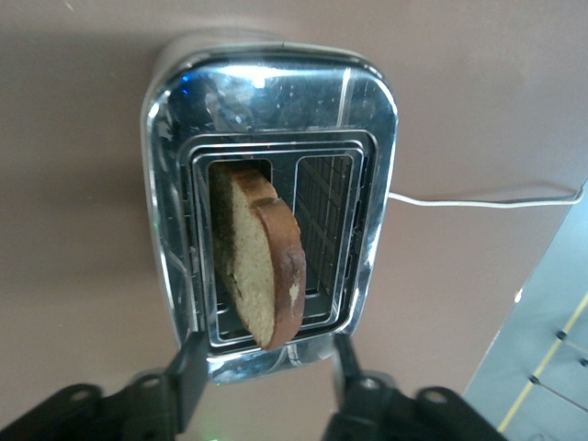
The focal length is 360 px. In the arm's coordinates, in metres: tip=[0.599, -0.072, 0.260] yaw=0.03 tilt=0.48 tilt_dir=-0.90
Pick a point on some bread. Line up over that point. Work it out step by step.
Bread: pixel (262, 266)
Where the gripper would land: (248, 279)
Error right in the image: about 0.006 m
Error up in the image: about 0.016 m
Image right, in the arm's axes = (cos(yaw), sin(yaw)) = (cos(0.03), sin(0.03)) = (1.000, 0.030)
Image up, in the arm's axes = (-sin(yaw), cos(yaw)) = (-0.030, 1.000)
Move = error right * image right + error up * image up = 0.006 * (1.000, 0.030) + 0.016 * (-0.030, 1.000) = (0.006, 0.016) m
Target = tip + move = (0.599, -0.072) + (0.006, 0.016) = (0.605, -0.056) m
Length of the move = sqrt(0.006^2 + 0.016^2) = 0.017 m
Lined up before moving (within 0.02 m)? 0.017 < 0.02, so yes
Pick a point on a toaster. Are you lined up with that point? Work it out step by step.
Toaster: pixel (266, 101)
Where the gripper would land: (248, 279)
Error right in the image: about 0.021 m
Error up in the image: about 0.098 m
Image right, in the arm's axes = (cos(yaw), sin(yaw)) = (cos(0.03), sin(0.03)) = (1.000, 0.030)
Image up, in the arm's axes = (-sin(yaw), cos(yaw)) = (-0.030, 1.000)
Move = error right * image right + error up * image up = 0.021 * (1.000, 0.030) + 0.098 * (-0.030, 1.000) = (0.018, 0.099) m
Target = tip + move = (0.599, -0.072) + (0.018, 0.099) = (0.617, 0.027) m
Length of the move = sqrt(0.018^2 + 0.099^2) = 0.101 m
Lined up (within 0.02 m)? 0.101 >= 0.02, so no
